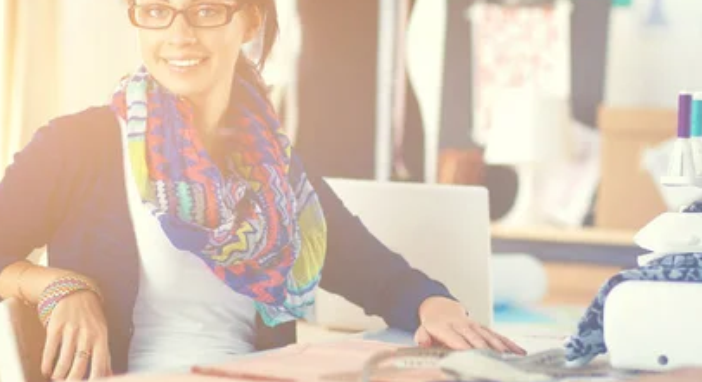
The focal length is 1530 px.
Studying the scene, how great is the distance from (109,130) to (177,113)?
0.10 metres

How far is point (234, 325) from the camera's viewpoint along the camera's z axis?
2146 millimetres

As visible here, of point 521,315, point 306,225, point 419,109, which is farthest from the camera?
point 419,109

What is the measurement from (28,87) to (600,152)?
211cm

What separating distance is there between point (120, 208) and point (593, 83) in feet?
11.1

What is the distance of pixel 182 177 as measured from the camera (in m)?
2.15

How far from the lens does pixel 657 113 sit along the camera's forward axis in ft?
15.9

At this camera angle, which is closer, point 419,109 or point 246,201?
point 246,201

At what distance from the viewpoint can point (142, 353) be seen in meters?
2.10

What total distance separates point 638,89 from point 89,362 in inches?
142

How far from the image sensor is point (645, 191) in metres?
4.90

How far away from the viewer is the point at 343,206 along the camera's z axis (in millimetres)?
2345

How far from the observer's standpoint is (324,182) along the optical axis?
237 centimetres

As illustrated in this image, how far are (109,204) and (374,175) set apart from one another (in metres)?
3.27

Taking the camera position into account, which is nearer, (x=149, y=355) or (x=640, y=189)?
(x=149, y=355)

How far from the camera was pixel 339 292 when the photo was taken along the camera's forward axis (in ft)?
7.66

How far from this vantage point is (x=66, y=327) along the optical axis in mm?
2006

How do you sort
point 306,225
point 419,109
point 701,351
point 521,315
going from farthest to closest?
point 419,109 → point 521,315 → point 306,225 → point 701,351

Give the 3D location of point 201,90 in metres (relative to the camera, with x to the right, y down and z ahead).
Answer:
(-0.21, -0.14, 2.17)

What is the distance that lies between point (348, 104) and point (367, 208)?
9.52 ft

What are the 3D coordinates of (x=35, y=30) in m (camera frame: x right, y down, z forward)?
(-1.17, -0.60, 5.67)

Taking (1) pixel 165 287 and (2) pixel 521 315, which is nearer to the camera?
(1) pixel 165 287

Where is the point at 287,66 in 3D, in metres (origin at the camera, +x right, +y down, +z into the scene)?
(-0.23, -0.45, 5.47)
